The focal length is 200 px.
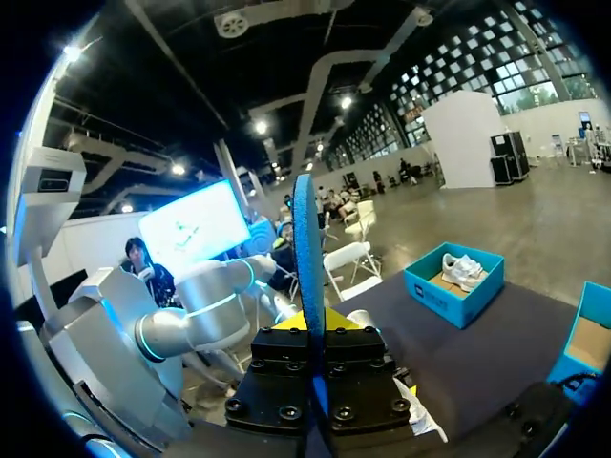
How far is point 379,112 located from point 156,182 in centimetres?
826.3

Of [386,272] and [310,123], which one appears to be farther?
[310,123]

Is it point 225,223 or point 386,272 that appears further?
point 386,272

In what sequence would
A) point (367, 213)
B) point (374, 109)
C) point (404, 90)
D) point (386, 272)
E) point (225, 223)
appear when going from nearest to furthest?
point (225, 223) < point (386, 272) < point (367, 213) < point (404, 90) < point (374, 109)

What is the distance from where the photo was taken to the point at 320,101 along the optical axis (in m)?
5.589

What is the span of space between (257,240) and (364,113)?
6.615 meters

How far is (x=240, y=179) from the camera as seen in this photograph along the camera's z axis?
6406 mm

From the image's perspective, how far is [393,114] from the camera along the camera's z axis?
20.564 ft

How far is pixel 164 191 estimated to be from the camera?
4.842m

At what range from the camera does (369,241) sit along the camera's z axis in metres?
4.150

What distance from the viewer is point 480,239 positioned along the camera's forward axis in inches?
89.72

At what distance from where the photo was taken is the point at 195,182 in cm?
555.3

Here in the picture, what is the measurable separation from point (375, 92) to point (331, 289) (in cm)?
693.1

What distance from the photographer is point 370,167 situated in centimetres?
708.4

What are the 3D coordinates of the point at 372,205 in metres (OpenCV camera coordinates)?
(0.855, -0.460, 3.095)

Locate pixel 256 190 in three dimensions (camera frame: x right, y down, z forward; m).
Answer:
(-2.169, -1.532, 6.616)

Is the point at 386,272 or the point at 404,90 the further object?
the point at 404,90

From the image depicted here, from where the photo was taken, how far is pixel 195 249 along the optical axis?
1.620 metres

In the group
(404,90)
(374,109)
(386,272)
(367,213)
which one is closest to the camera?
(386,272)

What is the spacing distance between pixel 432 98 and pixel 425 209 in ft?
12.958

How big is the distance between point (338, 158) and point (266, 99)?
3.445 metres

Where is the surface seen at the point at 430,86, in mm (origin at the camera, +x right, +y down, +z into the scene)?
(3651, -4876, 4490)

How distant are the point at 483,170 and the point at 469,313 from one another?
5642 mm
